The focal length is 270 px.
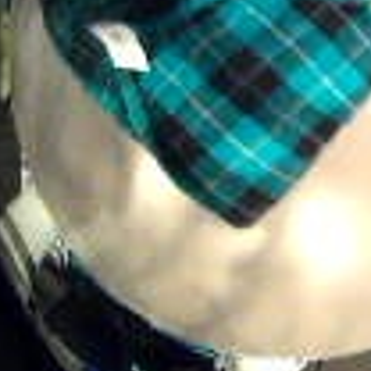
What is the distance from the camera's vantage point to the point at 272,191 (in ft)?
0.79

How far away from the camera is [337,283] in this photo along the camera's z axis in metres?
0.32

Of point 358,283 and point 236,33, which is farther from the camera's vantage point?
point 358,283

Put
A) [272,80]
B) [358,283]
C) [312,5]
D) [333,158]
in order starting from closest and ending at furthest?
1. [312,5]
2. [272,80]
3. [333,158]
4. [358,283]

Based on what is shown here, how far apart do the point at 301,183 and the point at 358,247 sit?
0.10m

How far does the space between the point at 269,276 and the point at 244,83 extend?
0.748ft

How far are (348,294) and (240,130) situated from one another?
0.25m

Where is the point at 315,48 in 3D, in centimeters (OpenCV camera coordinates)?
(8.1, -9.5, 16.9)

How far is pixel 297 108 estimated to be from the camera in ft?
0.65

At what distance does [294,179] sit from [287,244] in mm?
103

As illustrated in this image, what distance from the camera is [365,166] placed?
242mm

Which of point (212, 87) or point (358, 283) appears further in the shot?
point (358, 283)

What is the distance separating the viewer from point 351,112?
0.19m

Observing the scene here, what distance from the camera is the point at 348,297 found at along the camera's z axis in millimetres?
329

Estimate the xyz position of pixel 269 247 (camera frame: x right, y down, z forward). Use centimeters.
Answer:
(8.1, 6.8, 32.2)

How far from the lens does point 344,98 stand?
0.18 m

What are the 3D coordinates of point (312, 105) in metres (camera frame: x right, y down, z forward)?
(0.089, -0.058, 0.193)

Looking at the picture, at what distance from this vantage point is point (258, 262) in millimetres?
336

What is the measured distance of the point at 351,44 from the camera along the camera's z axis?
157 millimetres

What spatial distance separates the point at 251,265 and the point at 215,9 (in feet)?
0.86

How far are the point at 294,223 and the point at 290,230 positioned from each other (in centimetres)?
1.0

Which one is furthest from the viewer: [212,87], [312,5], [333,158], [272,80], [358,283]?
[358,283]

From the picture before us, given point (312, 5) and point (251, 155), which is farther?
point (251, 155)
